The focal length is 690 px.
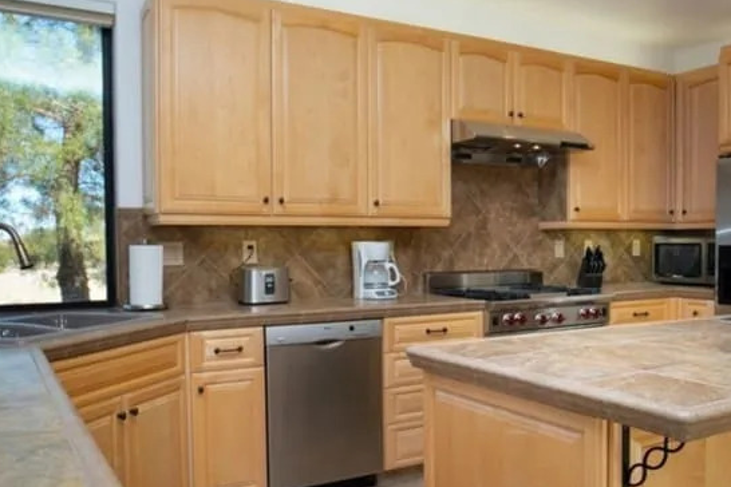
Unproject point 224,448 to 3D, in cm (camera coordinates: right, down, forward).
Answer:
(-59, 86, 297)

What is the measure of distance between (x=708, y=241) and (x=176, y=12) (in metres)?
3.48

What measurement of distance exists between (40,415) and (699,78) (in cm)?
434

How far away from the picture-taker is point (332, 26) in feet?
11.2

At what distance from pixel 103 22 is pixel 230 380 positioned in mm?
1750

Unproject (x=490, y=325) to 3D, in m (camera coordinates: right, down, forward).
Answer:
(0.64, 0.42, 3.51)

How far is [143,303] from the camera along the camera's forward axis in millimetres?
3167

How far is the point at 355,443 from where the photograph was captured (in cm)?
321

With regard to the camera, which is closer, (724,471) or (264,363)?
(724,471)

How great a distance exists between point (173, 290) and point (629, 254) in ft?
10.3

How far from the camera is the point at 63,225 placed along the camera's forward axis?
331 centimetres

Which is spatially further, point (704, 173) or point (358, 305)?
point (704, 173)

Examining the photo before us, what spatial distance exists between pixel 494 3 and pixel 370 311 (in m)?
2.13

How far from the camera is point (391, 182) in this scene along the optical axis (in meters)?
3.56

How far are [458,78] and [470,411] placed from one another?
7.85ft

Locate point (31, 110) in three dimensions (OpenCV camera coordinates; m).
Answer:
(-1.50, -0.60, 3.26)

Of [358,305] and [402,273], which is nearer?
[358,305]

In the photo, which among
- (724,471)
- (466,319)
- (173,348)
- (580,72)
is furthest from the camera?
(580,72)

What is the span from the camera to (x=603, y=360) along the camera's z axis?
66.6 inches

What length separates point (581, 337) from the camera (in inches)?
80.0

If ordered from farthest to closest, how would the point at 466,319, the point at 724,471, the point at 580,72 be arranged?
the point at 580,72 > the point at 466,319 > the point at 724,471

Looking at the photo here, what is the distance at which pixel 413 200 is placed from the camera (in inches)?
142

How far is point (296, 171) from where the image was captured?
334 cm
